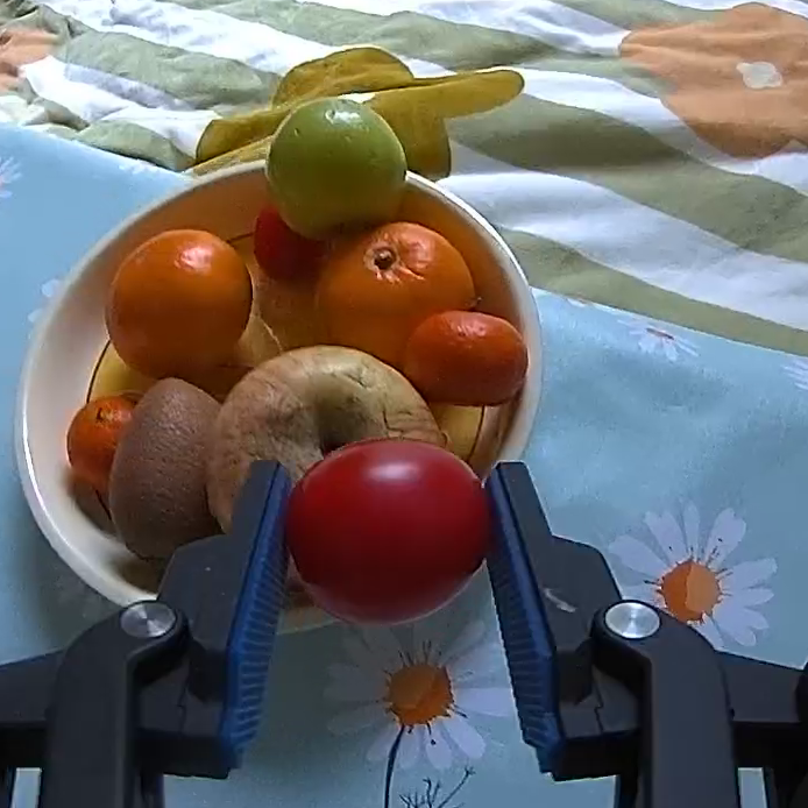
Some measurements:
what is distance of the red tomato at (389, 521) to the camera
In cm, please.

About 10.7 cm from the camera.

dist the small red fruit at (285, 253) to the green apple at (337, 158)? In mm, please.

That's roughly 55 mm.

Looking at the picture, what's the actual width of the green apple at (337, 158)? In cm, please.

About 5.2 cm.

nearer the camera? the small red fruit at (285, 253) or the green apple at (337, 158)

The green apple.

